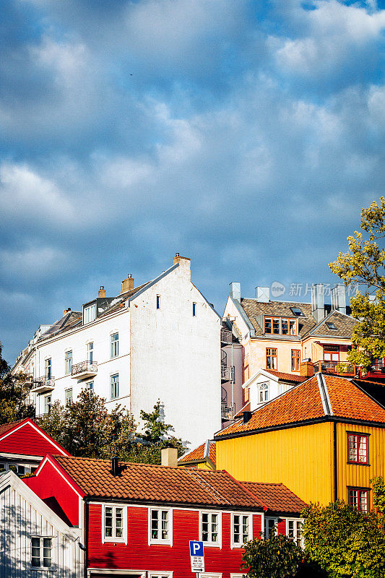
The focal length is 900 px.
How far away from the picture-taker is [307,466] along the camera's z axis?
1877 inches

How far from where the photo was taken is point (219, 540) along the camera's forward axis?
42594 mm

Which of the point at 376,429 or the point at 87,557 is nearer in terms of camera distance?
the point at 87,557

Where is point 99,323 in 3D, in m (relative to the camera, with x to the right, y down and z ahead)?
(-8.26, 3.04, 79.56)

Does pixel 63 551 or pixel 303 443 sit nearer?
pixel 63 551

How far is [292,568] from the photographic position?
133ft

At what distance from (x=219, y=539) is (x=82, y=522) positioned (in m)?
7.78

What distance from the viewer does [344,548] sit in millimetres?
43156

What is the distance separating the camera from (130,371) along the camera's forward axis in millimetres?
74375

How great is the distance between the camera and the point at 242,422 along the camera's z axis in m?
54.2

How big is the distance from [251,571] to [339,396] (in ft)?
40.1

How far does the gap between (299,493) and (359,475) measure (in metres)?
3.31

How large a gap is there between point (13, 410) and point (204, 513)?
2993 cm

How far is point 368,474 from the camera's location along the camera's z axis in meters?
48.2

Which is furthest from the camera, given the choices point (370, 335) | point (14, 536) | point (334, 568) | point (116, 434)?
point (116, 434)

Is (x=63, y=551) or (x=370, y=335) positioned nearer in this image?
(x=63, y=551)

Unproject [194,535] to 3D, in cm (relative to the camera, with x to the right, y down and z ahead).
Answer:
(10, 1145, 4178)

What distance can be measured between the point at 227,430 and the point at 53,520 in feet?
62.2

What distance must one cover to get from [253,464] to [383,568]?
1075cm

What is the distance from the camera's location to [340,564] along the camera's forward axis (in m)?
43.2

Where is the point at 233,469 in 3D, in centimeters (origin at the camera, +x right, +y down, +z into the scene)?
(244, 1067, 5316)

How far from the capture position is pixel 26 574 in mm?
36406

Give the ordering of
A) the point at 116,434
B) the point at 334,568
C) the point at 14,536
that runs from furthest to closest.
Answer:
the point at 116,434, the point at 334,568, the point at 14,536
